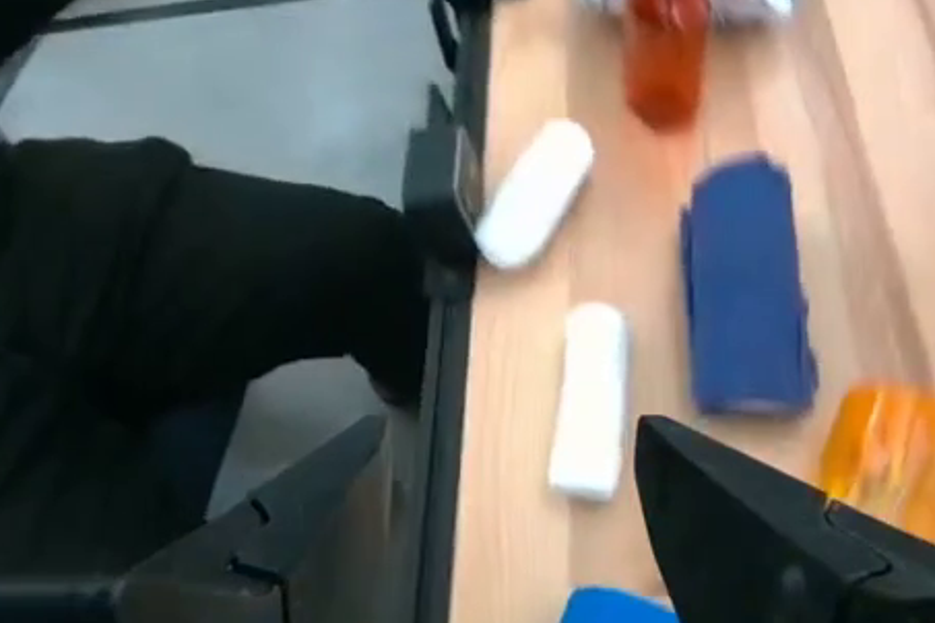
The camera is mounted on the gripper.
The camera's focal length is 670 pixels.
Q: If the gripper must move toward the white tube, should it shift left or right in the camera image?
A: right
B: left
A: A: right
Q: If a scanner swept across the photo starting from its right edge, which would it reach first, the white tube or the orange pill bottle seen at (894,450)?
A: the orange pill bottle
B: the white tube
A: A: the orange pill bottle
Q: From the camera's view, is it false that the orange pill bottle seen at (894,450) is to the left of the gripper?
A: yes
B: no
A: A: yes
Q: Compared with the spot now at the image centre, does the small red bottle seen at (667,44) slip out of the picture later or earlier when the camera turns left?
A: later
B: earlier
A: B: earlier
Q: To focus on the orange pill bottle seen at (894,450) instead of the small red bottle seen at (667,44), should a photographer set the lens nearer or farther?
A: farther
B: nearer
A: B: nearer
Q: To centre the small red bottle seen at (667,44) in the frame, would a right or left pan of the camera help?
A: left
B: right
A: B: right
